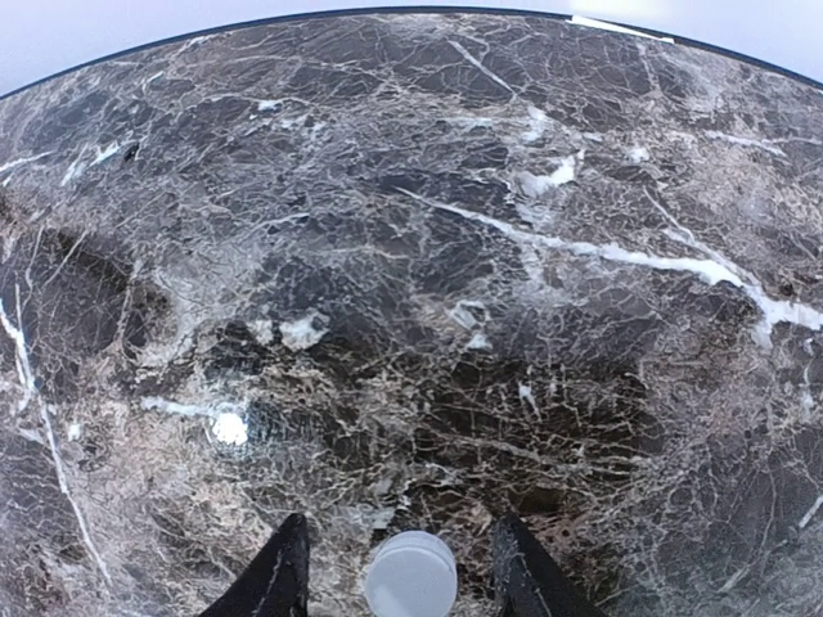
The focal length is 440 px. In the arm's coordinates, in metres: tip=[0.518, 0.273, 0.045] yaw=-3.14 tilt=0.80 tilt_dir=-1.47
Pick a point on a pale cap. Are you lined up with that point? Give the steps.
Pale cap: at (409, 573)
Spot straight below the gripper: (411, 518)
Gap right in the image: about 0.001 m
Gap up in the image: about -0.012 m
Image right, in the arm's axes = (cos(yaw), sin(yaw)) = (cos(-3.14), sin(-3.14)) = (-1.000, -0.002)
Image up, in the arm's axes = (-sin(yaw), cos(yaw)) = (0.002, -1.000)
Move = gap right * image right + gap up * image up = 0.001 * (-1.000, -0.002) + (-0.012) * (0.002, -1.000) = (-0.001, 0.012) m
Goal = tip + move = (0.518, 0.273) + (-0.001, 0.012) = (0.517, 0.285) m
Distance to move = sqrt((-0.001)^2 + 0.012^2) = 0.012 m
Lined up (within 0.02 m)? 0.012 < 0.02, so yes
